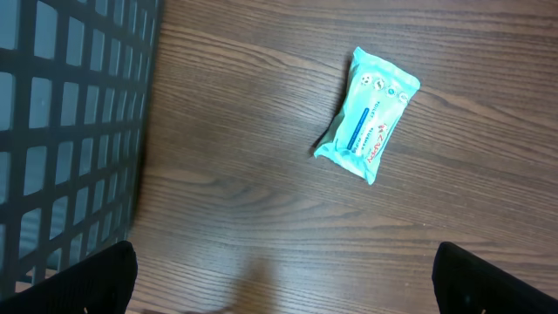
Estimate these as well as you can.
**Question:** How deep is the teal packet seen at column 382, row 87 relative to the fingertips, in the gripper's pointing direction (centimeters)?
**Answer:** 23.4 cm.

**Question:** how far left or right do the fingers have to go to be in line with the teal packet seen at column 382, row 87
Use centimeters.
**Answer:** Roughly 10.9 cm to the right for the teal packet seen at column 382, row 87.

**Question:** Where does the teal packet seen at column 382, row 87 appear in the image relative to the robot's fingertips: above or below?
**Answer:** In the image, the teal packet seen at column 382, row 87 is above the robot's fingertips.

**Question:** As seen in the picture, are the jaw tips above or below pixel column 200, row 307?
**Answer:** The jaw tips appear above pixel column 200, row 307 in the picture.

